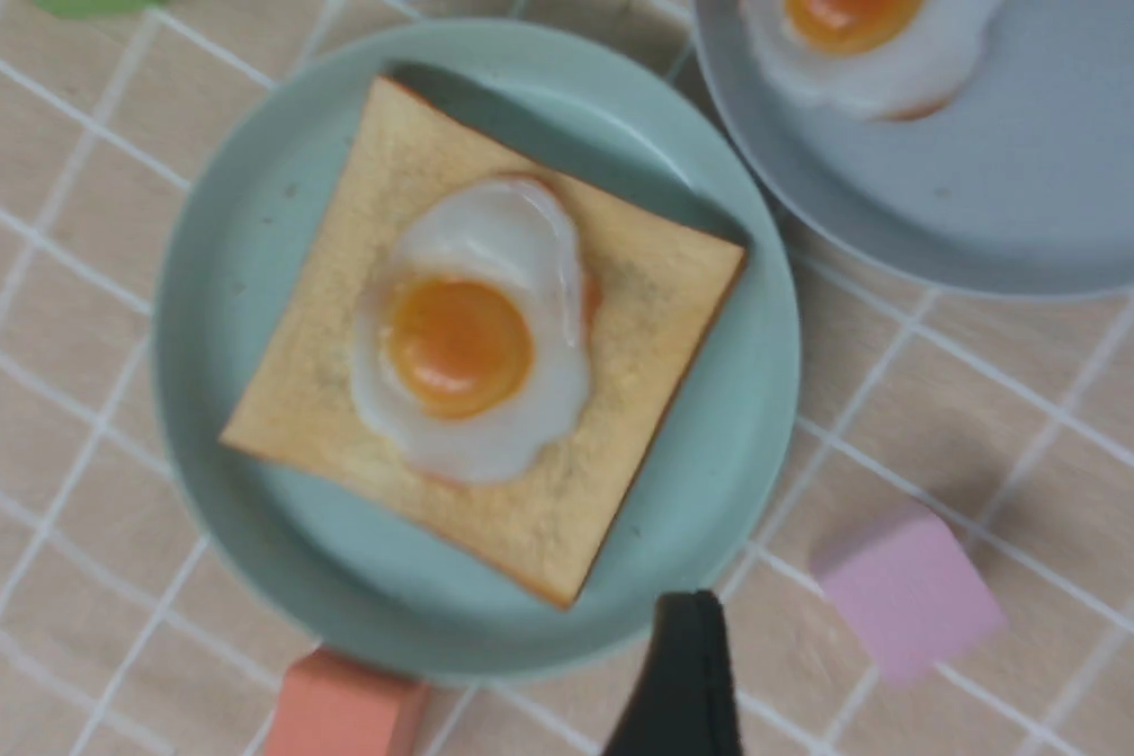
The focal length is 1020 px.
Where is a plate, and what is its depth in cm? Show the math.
Location: (392, 595)
Opposite edges: (215, 539), (737, 158)
Span in pixels = √((737 - 215)² + (539 - 158)²) = 646 px
True span ≈ 18.5 cm
Depth = focal length · true span / span in pixels = 1020 · 18.5 / 646 = 29.2 cm
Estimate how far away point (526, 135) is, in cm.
29.9
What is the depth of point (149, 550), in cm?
32.4
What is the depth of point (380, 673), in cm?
29.8
